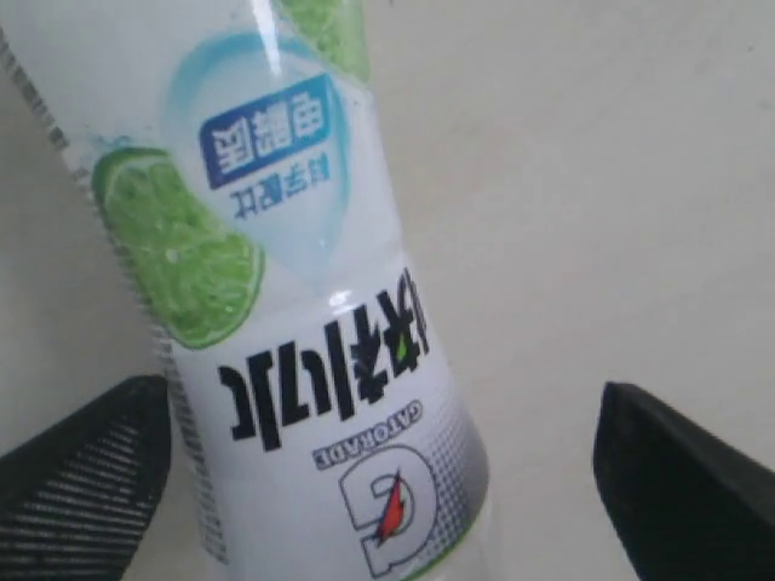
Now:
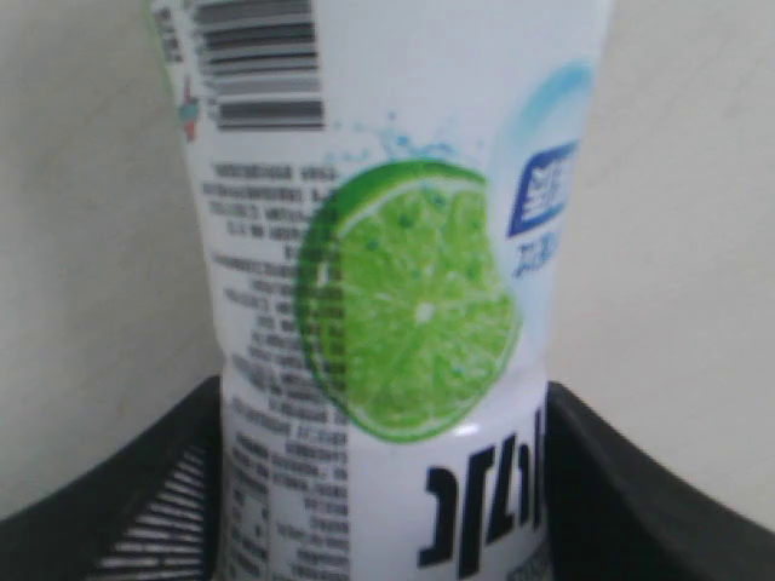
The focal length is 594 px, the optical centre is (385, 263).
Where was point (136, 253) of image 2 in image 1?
hidden
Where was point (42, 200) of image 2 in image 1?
hidden
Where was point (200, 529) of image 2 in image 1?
on the gripper
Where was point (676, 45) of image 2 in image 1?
out of view
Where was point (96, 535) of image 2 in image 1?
on the gripper
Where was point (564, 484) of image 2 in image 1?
on the gripper
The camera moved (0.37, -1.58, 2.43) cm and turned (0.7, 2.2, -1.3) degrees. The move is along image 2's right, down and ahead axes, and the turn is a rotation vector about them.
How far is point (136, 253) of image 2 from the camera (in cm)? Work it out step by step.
Match in image 1: hidden, so can't triangulate
Estimated depth ≈ 14.0 cm
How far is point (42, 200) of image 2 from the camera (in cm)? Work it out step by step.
Match in image 1: hidden, so can't triangulate
Estimated depth ≈ 13.6 cm
